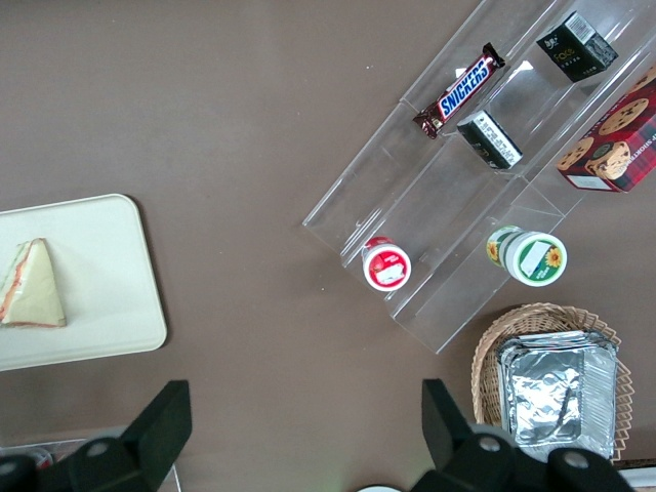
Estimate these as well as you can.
camera to the spot at [301, 395] distance pls
A rough figure will do.
0.67 m

How far is the spot at [544, 369] located from the spot at [427, 68]? A rough figure will do.
0.46 m

What's the z-distance of the spot at [563, 333] from the camera? A rough figure will do.
0.59 m

Where along the depth axis is the spot at [427, 68], counting from the camera? A rough figure will do.
0.57 m

